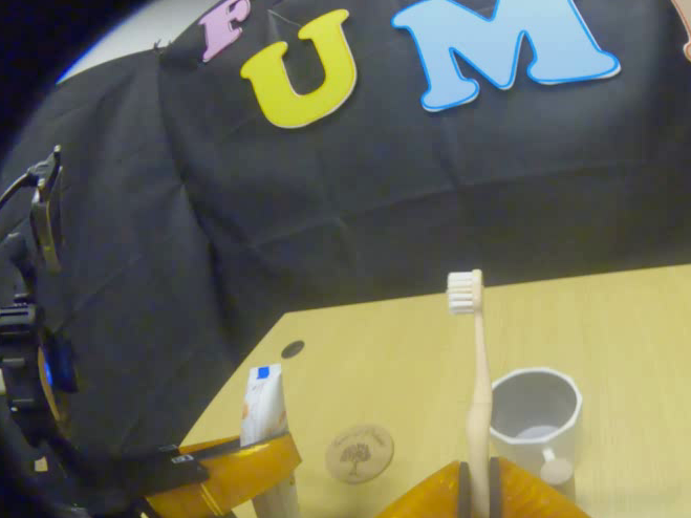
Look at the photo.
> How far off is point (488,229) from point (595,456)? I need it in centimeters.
Best guess: 49.1 cm.
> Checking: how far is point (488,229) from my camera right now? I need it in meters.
I'd say 0.599 m.
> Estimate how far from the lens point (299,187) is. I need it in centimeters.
Roughly 80.7 cm from the viewpoint.
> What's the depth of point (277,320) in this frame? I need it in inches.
About 40.4 in from the camera.
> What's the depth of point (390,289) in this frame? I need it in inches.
Maybe 30.9 in.
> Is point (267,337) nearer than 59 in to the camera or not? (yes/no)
Yes
